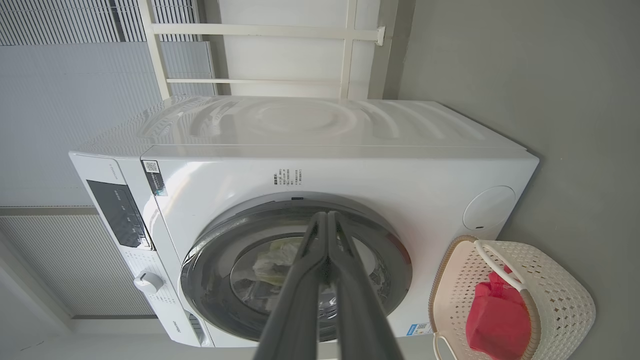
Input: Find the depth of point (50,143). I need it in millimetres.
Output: ~1088 mm
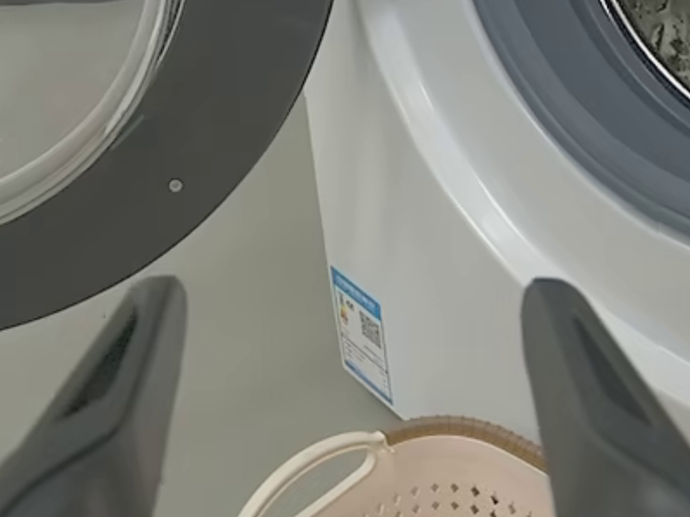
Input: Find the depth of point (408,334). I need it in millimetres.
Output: ~564 mm
